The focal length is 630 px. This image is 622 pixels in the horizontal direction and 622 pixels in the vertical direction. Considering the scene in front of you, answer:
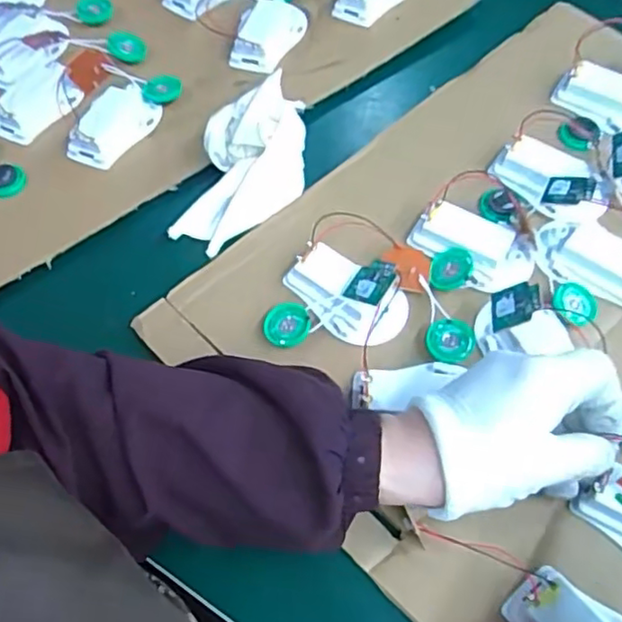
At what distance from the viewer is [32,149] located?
0.488 meters

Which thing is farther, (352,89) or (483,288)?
(352,89)

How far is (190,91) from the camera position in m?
0.514

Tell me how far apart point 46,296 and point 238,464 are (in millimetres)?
213

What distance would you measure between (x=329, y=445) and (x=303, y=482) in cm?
2.0

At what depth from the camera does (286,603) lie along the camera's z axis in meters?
0.314

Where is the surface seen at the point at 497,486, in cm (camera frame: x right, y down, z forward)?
(8.7, 8.2, 28.3)

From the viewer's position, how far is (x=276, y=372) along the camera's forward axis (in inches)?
12.51

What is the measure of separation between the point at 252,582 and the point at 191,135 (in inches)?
12.84

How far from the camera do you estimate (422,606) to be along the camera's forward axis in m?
0.310

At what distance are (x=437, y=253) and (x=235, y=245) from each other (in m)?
0.133

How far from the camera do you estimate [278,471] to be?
0.276 m

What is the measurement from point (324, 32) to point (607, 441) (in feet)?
1.324

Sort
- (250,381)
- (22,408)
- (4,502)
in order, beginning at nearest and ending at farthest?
(4,502), (22,408), (250,381)

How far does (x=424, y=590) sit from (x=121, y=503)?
16.3 cm

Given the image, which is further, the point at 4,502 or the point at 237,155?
the point at 237,155

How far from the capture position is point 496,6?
0.561 metres

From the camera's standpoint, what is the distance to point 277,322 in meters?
0.391

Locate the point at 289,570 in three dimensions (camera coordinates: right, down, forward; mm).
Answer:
(-12, 141, 321)

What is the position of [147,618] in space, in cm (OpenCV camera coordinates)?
(-6.3, 11.7, 22.3)

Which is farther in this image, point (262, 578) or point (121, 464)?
point (262, 578)

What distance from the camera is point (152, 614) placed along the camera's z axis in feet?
0.745

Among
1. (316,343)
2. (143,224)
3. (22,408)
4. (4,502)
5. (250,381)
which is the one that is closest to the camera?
(4,502)
